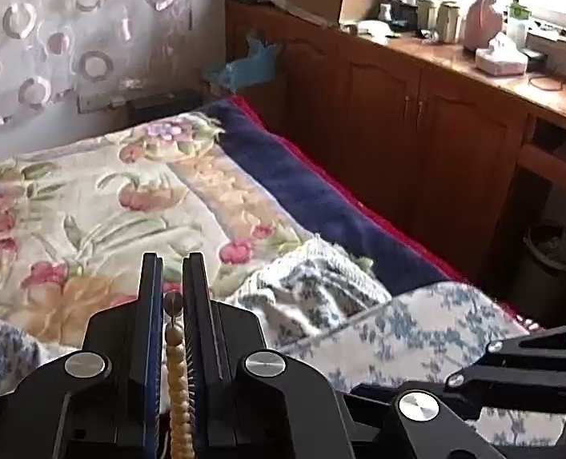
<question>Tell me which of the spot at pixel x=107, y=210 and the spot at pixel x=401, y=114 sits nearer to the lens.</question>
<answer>spot at pixel x=107, y=210</answer>
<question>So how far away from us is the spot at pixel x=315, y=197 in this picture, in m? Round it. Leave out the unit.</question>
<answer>1.2</answer>
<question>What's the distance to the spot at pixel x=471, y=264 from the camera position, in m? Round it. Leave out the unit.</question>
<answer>1.5</answer>
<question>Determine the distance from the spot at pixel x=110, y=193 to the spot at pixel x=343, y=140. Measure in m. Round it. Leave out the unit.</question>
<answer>1.0</answer>
